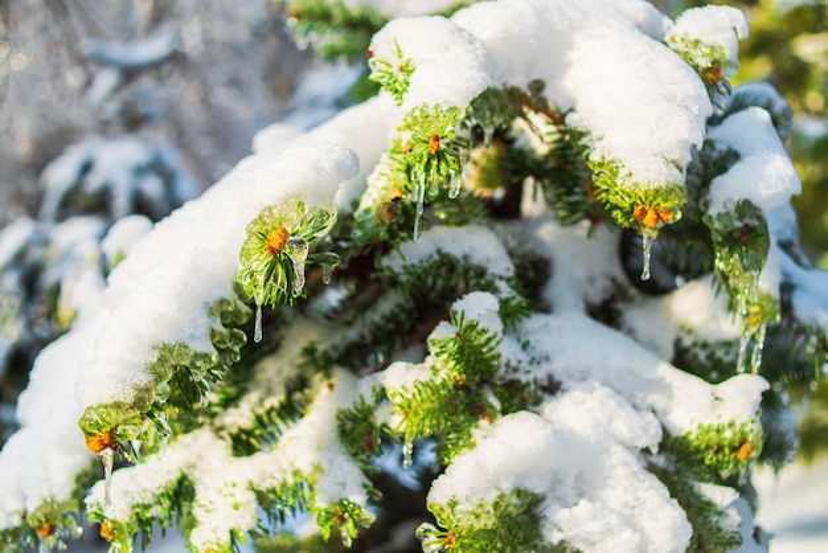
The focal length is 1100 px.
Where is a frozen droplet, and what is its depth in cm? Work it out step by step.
Pixel: (107, 474)
Edge pixels: (107, 447), (107, 507)
Size in pixels = 507 - 447 = 60 px
True size ≈ 3.8 cm
Distance = focal length * true size / size in pixels = 1100 * 3.8 / 60 = 69.7 cm
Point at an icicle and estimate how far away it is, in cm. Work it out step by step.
Pixel: (419, 207)
Edge pixels: (415, 241), (421, 181)
Size in pixels = sqrt((421 - 415)^2 + (241 - 181)^2) = 60 px
True size ≈ 4.1 cm
Distance = focal length * true size / size in pixels = 1100 * 4.1 / 60 = 75.2 cm
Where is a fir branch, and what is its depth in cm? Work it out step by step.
Pixel: (718, 449)
Edge pixels: (668, 450), (761, 446)
Size in pixels = sqrt((761 - 668)^2 + (450 - 446)^2) = 93 px
True size ≈ 6.7 cm
Distance = focal length * true size / size in pixels = 1100 * 6.7 / 93 = 79.2 cm
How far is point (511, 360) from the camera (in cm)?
81.0
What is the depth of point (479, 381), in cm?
80.0
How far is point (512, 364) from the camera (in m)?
0.811
